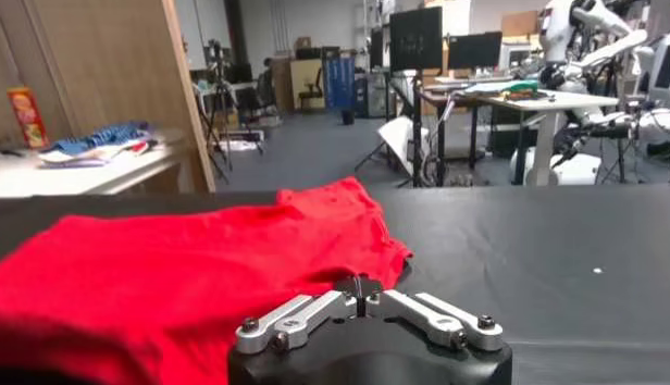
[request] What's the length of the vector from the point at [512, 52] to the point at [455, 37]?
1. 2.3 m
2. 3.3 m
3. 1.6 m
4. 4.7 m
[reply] 3.
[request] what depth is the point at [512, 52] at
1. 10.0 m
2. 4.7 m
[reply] 2.
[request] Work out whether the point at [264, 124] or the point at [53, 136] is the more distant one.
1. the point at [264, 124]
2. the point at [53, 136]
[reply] 1.
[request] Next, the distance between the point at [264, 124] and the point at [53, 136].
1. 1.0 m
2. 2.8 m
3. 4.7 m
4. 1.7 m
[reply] 3.
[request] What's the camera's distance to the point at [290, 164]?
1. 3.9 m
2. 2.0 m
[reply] 1.
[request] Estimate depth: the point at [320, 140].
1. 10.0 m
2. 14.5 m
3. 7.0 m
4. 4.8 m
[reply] 4.
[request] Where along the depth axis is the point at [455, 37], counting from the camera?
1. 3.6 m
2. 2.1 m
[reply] 1.
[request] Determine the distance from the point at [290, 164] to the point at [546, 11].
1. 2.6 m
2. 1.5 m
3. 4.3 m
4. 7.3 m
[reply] 1.
